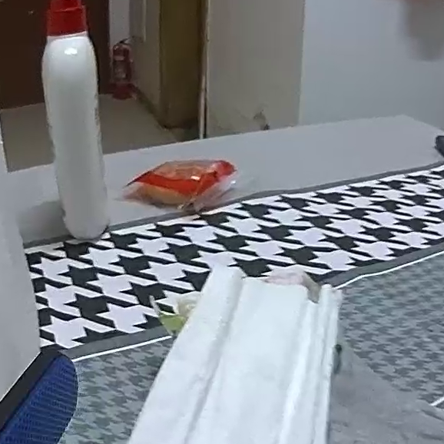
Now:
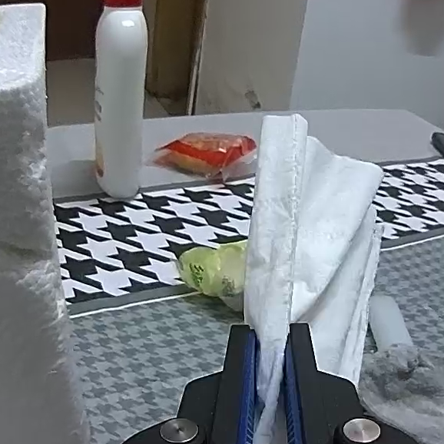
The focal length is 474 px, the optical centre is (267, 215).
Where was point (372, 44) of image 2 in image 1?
[376, 53]
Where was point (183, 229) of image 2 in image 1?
[149, 268]
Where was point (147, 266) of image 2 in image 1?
[105, 313]
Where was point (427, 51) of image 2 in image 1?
[434, 55]
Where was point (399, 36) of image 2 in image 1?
[402, 42]
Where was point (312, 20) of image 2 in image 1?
[311, 34]
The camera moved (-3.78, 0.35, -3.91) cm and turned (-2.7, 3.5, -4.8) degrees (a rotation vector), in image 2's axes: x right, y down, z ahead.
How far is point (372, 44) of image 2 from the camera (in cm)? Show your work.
In image 1: (376, 53)
Lens distortion: too large to triangulate
Estimated depth ≈ 150.0 cm
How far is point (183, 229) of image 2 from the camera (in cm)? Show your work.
In image 1: (149, 268)
Lens distortion: small
Corrected for the turn = (149, 268) rotated by (2.7, -3.5, 4.8) degrees = (115, 235)
Shift in x = 115 - 183 = -68 px
Pixels from centre = 115 - 267 = -152 px
Depth = (focal length × move right - pixels from centre × move ahead) / shift = (474 × (-3.78) - (-152) × (-3.91)) / (-68) = (-1791.72 - 594.32) / (-68) = -2386.04 / (-68) = 35.1 cm
